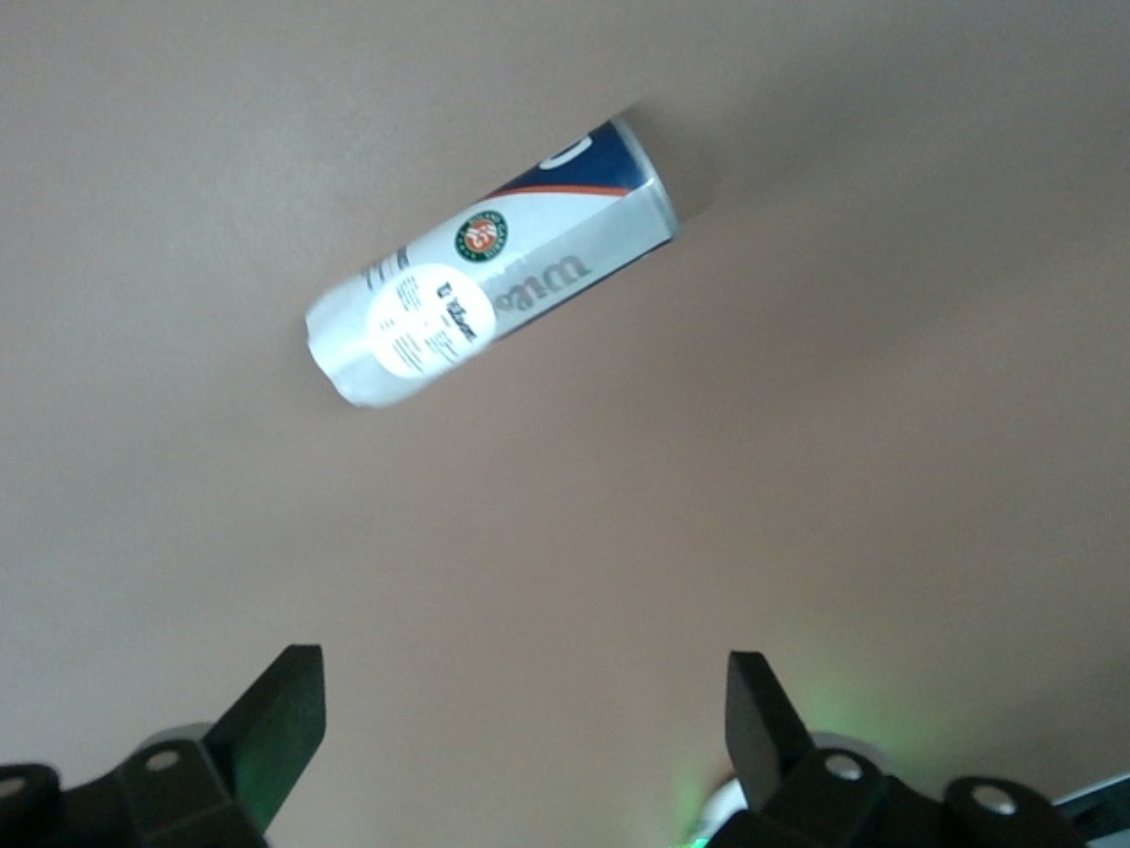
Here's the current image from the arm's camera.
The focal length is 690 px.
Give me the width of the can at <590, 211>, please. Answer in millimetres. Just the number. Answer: 68
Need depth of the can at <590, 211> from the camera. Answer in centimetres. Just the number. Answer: 35.3
